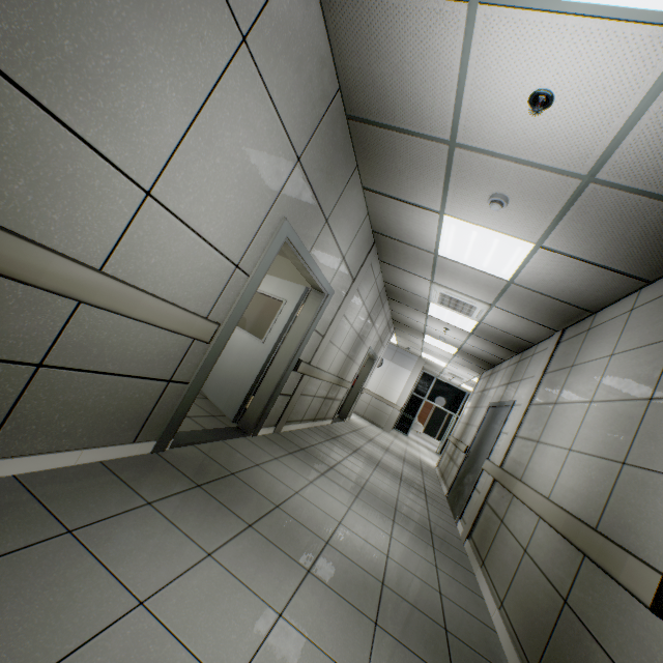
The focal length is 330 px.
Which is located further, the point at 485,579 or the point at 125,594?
the point at 485,579

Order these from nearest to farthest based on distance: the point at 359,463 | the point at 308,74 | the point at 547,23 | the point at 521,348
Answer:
the point at 547,23, the point at 308,74, the point at 359,463, the point at 521,348

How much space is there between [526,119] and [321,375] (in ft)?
14.4

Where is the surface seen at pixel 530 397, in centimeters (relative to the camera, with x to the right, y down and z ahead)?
(280, 92, 466)

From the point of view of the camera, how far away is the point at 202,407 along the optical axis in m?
4.34

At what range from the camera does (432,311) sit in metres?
7.00

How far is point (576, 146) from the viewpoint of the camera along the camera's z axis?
218 cm

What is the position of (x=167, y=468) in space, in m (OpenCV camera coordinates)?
(-1.24, 1.04, 2.51)

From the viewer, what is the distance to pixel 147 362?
2.21m

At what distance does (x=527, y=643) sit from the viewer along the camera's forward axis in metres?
2.30

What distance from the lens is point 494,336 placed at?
650 centimetres

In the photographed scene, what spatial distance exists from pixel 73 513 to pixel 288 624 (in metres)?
1.23

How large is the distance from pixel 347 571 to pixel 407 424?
1460cm

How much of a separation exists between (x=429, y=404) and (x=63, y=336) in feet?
96.2

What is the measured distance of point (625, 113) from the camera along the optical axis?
1864mm

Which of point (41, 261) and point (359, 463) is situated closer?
point (41, 261)

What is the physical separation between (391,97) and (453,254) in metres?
2.24

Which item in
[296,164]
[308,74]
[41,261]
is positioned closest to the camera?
[41,261]

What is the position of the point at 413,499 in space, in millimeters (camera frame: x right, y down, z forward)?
(1331, 2722, 5359)

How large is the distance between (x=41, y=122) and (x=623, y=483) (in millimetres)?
3589

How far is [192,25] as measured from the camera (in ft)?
5.08

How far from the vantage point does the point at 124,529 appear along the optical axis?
1.74 metres

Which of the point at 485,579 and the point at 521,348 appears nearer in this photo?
the point at 485,579
